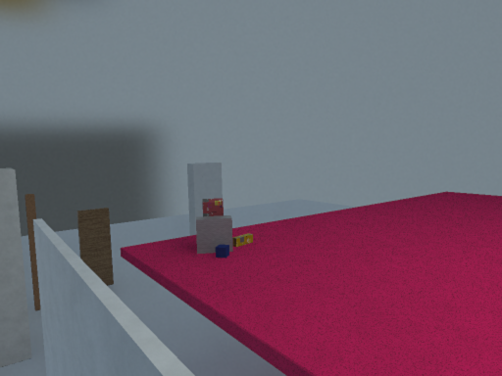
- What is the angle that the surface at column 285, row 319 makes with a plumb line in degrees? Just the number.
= 90
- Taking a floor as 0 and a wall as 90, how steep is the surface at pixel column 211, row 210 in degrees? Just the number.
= 76
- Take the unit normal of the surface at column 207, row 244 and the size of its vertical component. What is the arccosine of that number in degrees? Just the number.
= 90
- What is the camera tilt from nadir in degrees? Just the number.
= 84
